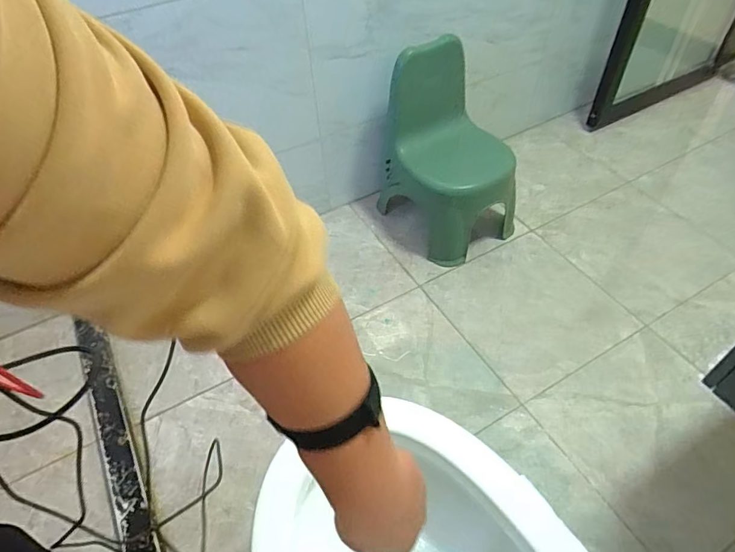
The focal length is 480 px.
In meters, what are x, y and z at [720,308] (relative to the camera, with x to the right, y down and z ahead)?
(0.868, 0.081, 1.180)

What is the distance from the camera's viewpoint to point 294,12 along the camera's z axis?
3.212ft

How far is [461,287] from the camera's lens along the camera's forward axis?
49.36 inches

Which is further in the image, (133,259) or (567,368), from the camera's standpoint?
(567,368)

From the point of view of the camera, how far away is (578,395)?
1057mm

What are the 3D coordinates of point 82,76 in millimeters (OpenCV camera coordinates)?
(-103, -72, 173)

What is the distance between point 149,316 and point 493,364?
0.98 meters

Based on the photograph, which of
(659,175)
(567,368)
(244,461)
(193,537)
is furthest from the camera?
(659,175)

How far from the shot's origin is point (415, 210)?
1296mm

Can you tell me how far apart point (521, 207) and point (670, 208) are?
45.7 cm

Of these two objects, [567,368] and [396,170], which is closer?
[567,368]

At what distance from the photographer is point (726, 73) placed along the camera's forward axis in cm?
200.5

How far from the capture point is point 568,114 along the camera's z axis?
1.72 m

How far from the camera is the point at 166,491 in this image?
3.106 feet

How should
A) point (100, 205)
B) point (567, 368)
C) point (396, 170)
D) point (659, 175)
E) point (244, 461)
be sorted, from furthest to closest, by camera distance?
point (659, 175)
point (396, 170)
point (567, 368)
point (244, 461)
point (100, 205)

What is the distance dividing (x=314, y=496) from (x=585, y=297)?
0.87 meters

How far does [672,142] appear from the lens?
165.2 cm

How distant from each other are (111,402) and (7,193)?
1.03 metres

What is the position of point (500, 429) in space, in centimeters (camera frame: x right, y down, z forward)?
(27.6, 31.8, 99.6)

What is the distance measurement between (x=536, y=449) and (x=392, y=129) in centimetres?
83.8

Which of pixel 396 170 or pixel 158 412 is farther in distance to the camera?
pixel 396 170

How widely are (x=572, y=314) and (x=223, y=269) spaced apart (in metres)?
1.11

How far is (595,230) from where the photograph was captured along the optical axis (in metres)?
1.38
